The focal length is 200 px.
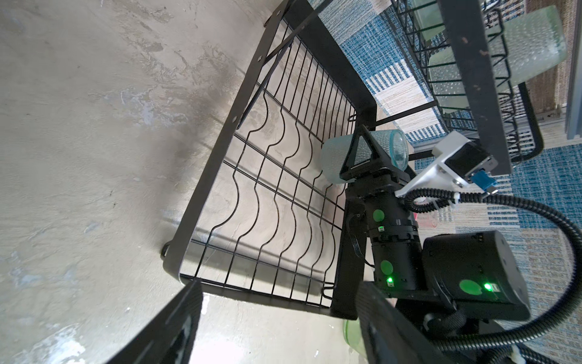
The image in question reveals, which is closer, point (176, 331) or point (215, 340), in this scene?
point (176, 331)

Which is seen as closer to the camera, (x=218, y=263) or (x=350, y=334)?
(x=218, y=263)

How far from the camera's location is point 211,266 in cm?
24.2

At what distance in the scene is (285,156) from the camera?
1.056 feet

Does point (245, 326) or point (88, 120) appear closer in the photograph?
point (88, 120)

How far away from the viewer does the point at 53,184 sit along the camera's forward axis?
17.0 centimetres

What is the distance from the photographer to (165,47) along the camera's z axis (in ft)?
0.801

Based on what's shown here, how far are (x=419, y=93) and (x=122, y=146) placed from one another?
0.751 meters

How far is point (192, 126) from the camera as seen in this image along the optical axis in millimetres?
252

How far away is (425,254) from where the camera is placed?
0.216 meters

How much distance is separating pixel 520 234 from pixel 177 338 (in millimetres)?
883

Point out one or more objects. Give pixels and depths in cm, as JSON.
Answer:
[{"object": "frosted teal cup", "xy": [330, 157], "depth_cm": 34.3}]

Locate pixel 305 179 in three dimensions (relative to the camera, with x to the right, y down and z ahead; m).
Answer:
(0.043, 0.005, 0.339)

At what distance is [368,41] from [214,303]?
23.87 inches

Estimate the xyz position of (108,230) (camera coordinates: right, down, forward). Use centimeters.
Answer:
(-15.9, 4.7, 18.9)

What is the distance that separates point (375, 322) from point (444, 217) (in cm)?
83.7

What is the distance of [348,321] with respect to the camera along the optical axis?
0.387m

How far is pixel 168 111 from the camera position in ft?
0.777
